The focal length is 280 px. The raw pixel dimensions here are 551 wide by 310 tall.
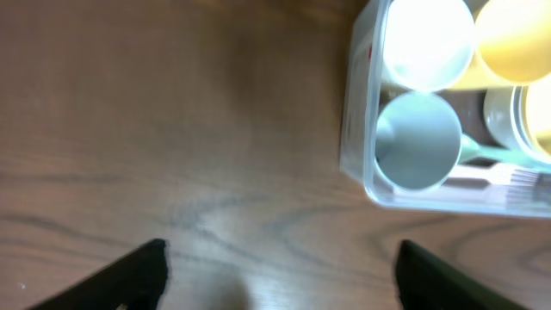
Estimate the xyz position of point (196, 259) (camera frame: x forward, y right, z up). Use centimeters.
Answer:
(29.3, -8.5, -10.9)

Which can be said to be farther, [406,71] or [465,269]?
[465,269]

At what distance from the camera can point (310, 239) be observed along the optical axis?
30.4 centimetres

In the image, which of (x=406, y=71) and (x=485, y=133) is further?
(x=485, y=133)

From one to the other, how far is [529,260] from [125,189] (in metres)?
0.472

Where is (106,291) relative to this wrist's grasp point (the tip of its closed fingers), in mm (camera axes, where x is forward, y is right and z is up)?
(-31, -39, 2)

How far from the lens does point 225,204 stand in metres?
0.291

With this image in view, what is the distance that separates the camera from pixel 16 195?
26.8 cm

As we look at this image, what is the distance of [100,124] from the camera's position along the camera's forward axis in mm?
271

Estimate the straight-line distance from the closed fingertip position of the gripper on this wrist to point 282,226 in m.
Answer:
0.209

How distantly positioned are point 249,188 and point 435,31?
0.710 feet

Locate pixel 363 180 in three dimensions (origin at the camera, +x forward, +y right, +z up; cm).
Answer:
(20.7, 6.4, -1.8)

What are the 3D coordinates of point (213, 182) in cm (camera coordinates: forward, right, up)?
(28.8, -6.6, -2.7)

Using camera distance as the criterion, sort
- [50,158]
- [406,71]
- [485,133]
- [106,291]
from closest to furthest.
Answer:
[106,291]
[406,71]
[50,158]
[485,133]

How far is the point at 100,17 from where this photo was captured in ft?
0.865

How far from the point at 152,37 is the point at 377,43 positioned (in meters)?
0.208

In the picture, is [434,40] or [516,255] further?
[516,255]

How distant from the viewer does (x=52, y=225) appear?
0.274 metres

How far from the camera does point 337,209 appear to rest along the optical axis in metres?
0.305

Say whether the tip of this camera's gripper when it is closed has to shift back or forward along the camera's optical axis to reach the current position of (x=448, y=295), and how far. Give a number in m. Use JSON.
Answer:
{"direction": "back", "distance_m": 0.029}

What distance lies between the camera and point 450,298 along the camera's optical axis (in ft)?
0.213

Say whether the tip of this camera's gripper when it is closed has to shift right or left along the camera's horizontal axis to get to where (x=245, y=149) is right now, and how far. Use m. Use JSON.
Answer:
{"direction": "left", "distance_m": 0.032}

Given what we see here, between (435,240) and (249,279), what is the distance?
21.7 cm

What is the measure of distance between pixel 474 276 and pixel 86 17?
0.504 metres

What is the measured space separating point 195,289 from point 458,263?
30.3 cm

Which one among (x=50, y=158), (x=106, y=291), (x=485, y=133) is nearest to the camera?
(x=106, y=291)

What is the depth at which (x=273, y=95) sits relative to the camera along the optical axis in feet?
0.943
